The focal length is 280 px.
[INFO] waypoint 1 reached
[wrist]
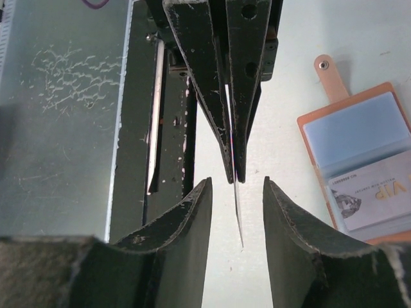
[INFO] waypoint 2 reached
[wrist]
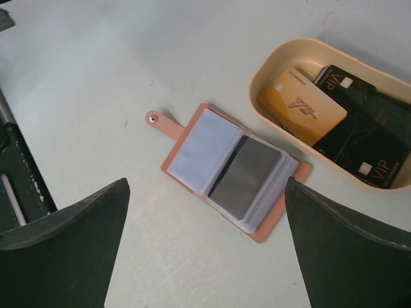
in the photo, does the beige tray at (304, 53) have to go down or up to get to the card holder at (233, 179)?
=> Down
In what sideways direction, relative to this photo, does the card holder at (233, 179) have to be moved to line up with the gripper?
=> Left
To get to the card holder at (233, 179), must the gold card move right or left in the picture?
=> Left
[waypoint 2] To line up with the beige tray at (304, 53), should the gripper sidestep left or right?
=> Right
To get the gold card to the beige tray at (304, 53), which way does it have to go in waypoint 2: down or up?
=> Up
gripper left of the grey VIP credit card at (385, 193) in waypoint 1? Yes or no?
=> Yes
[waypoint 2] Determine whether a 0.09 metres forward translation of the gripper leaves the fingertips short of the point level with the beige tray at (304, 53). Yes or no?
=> Yes
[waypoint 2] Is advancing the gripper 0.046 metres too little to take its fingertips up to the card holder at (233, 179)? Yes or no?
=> Yes
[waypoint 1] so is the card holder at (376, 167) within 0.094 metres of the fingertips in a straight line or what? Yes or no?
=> No
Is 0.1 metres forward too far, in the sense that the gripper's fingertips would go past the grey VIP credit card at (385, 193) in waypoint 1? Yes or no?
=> Yes
